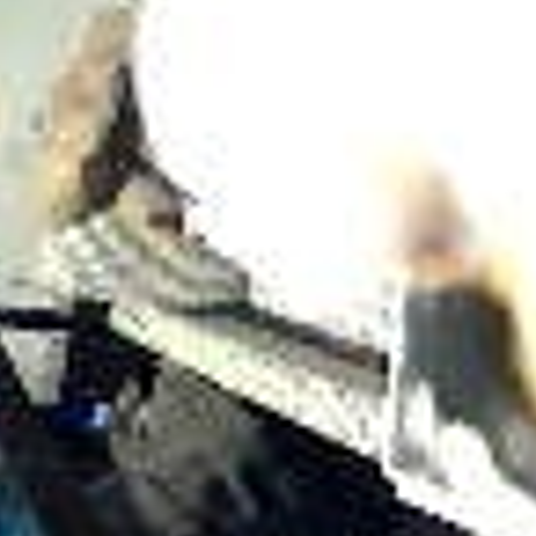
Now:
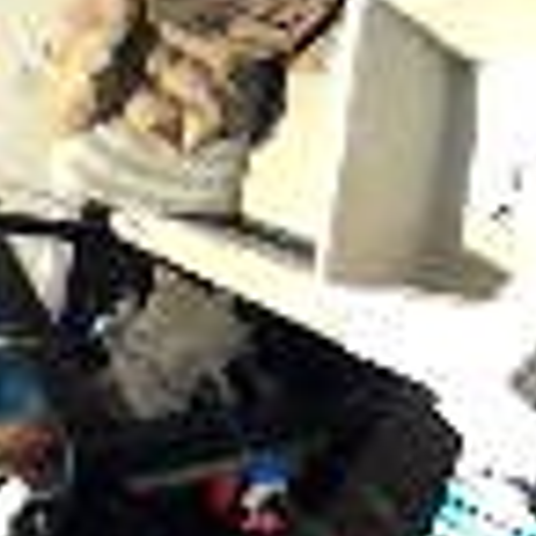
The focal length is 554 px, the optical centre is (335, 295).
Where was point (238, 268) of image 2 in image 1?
[244, 367]
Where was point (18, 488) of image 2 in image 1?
out of view
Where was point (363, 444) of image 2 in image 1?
out of view
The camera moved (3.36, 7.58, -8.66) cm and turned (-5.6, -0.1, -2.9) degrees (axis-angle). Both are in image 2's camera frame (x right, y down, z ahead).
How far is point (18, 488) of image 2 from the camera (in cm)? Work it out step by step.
Same point in image 1: out of view, so can't triangulate
Estimated depth ≈ 69.4 cm
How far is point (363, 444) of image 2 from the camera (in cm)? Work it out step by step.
Same point in image 1: out of view, so can't triangulate
Estimated depth ≈ 138.7 cm
